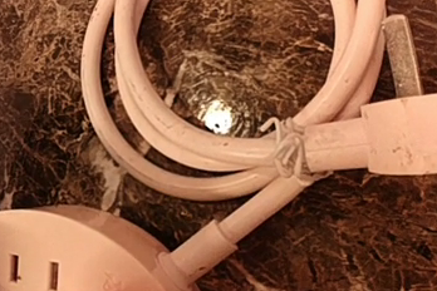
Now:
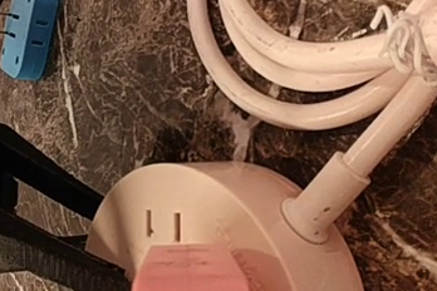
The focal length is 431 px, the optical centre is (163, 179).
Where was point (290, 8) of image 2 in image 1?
[169, 72]
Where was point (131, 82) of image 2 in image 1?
[6, 116]
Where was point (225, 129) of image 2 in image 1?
[96, 173]
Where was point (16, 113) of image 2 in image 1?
out of view
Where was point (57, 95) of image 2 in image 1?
out of view
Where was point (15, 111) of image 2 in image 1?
out of view
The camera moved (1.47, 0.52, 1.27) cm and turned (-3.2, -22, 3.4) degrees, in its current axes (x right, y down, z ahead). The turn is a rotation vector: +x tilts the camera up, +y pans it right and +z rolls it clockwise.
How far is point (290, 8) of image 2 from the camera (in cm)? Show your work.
Match in image 1: (169, 72)
Lens distortion: too large to triangulate
Estimated depth ≈ 11.5 cm
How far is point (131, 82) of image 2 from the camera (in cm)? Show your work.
Match in image 1: (6, 116)
Lens distortion: too large to triangulate
Estimated depth ≈ 18.0 cm
